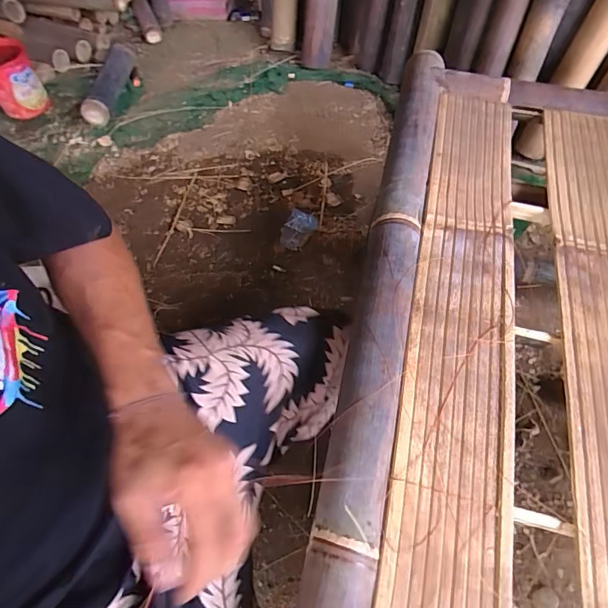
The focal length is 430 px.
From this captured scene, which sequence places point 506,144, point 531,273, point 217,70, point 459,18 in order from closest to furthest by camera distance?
1. point 506,144
2. point 531,273
3. point 459,18
4. point 217,70

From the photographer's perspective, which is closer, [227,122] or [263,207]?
[263,207]

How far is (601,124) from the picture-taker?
759 millimetres

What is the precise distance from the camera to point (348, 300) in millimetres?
937

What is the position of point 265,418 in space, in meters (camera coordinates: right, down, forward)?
(-0.049, 0.146, 0.548)

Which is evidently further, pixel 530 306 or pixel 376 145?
pixel 376 145

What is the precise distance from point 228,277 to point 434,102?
529mm

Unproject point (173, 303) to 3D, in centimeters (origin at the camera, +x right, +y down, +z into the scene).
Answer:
(-27.9, -0.1, 91.7)

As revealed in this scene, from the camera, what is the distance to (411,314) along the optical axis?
55.3 cm

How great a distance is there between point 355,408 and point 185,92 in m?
1.163

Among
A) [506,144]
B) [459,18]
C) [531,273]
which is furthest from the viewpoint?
[459,18]

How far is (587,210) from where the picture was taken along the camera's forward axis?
0.645m

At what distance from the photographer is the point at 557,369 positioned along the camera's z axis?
0.859 meters

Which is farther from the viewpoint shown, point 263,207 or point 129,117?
point 129,117

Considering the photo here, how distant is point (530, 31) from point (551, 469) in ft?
3.120

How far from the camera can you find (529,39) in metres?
1.003

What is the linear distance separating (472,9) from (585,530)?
45.11 inches

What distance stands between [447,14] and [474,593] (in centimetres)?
125.5

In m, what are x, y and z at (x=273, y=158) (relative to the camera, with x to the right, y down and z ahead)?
(-0.082, -0.388, 1.147)

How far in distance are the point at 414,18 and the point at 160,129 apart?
75.9cm

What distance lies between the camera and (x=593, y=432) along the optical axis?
476 millimetres

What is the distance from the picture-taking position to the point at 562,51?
1.028 meters

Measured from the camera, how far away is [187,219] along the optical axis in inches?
41.07
